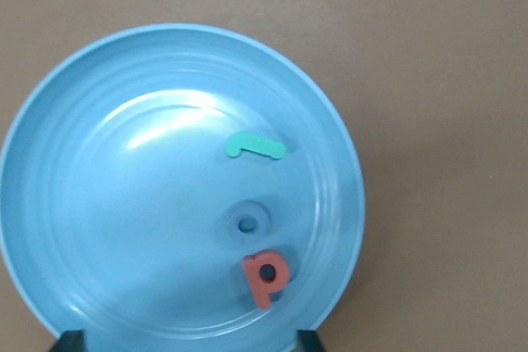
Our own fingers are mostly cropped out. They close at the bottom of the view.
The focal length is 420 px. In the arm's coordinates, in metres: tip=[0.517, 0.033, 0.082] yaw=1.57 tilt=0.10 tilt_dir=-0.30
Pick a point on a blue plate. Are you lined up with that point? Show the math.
Blue plate: pixel (84, 203)
Where the gripper would land: (204, 264)
Error right in the picture: about -0.069 m
Error up in the picture: about 0.036 m
Picture right, in the arm's axes = (cos(yaw), sin(yaw)) = (cos(1.57), sin(1.57)) = (0.001, 1.000)
Picture up, in the arm's axes = (-sin(yaw), cos(yaw)) = (-1.000, 0.001)
Move = error right * picture right + error up * picture up = -0.069 * (0.001, 1.000) + 0.036 * (-1.000, 0.001) = (-0.036, -0.069) m
New position = tip + move = (0.517, 0.033) + (-0.036, -0.069) = (0.481, -0.036) m
Length of the move = sqrt((-0.036)^2 + (-0.069)^2) = 0.078 m
Lined up (within 0.02 m)? 0.078 >= 0.02, so no
